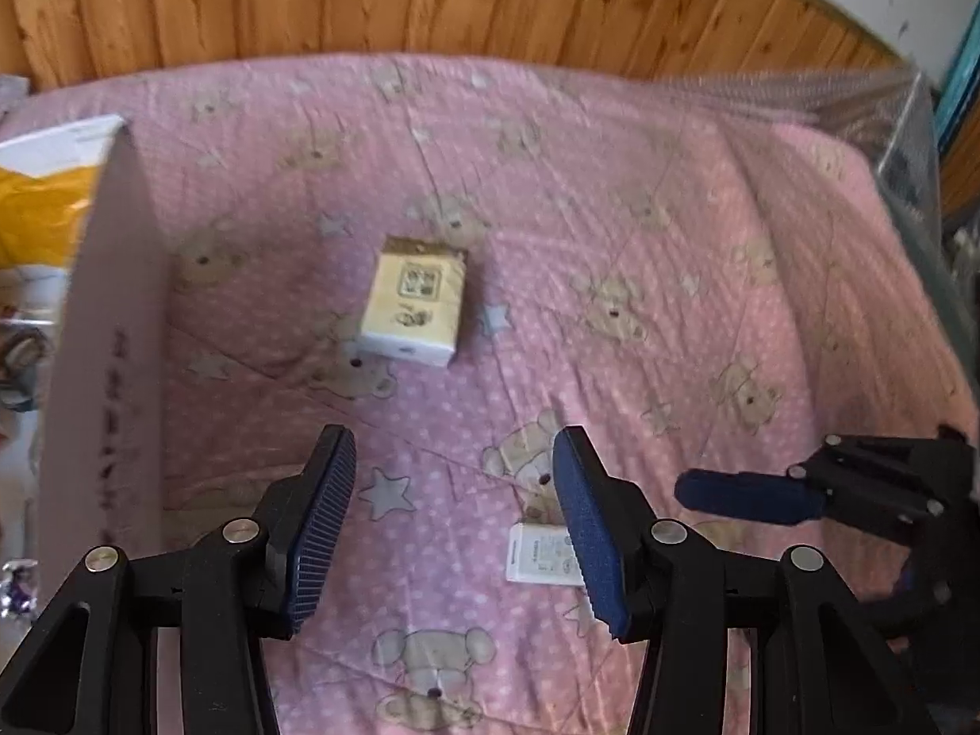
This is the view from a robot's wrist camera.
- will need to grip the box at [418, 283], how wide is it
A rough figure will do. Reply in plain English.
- Close to 0.05 m.
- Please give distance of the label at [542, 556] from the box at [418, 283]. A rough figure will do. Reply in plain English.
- Estimated: 0.16 m.
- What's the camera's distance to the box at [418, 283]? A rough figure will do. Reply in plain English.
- 0.28 m or so.
